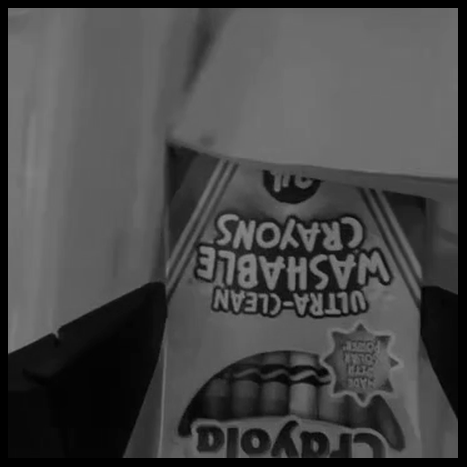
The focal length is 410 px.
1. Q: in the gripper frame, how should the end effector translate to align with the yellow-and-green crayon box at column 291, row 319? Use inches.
left by 0.1, down by 0.0
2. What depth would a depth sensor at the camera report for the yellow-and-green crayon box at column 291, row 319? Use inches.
4.1
